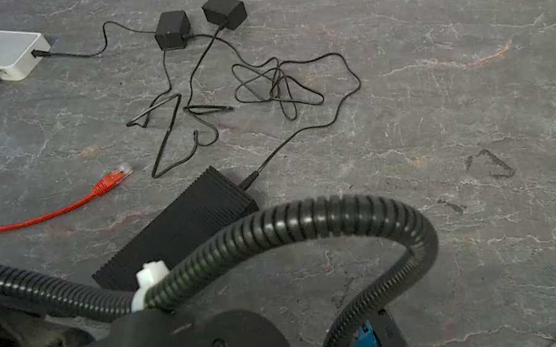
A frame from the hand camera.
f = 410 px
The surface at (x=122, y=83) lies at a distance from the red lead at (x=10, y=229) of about 21 centimeters.
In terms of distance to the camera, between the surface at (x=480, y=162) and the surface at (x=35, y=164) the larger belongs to the surface at (x=35, y=164).
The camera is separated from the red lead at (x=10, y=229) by 49 centimeters.
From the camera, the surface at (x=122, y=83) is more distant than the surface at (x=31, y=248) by 12 centimeters.
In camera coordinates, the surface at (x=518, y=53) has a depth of 48 centimeters.
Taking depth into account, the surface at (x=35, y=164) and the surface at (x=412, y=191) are 43 centimeters apart.
